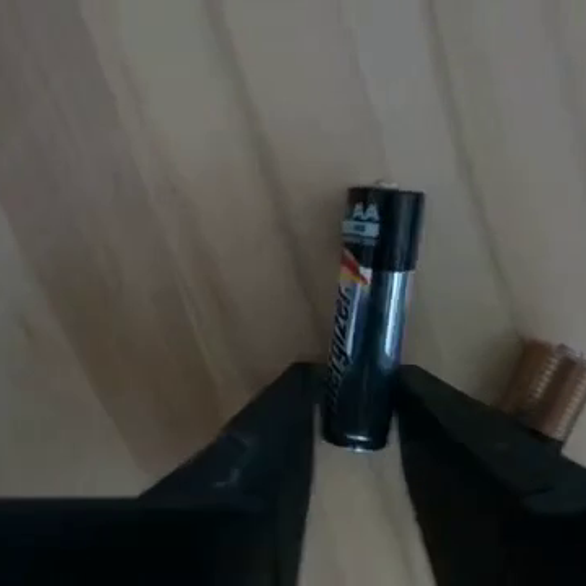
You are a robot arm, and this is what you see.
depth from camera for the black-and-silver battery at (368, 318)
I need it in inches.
3.6
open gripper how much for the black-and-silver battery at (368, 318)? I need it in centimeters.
1.2
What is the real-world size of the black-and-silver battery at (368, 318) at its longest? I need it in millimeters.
45
